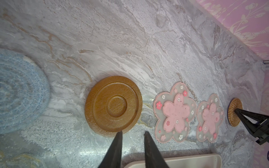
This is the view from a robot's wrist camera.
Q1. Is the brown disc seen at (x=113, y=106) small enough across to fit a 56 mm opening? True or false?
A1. false

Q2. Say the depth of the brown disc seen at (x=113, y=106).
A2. 18.2 cm

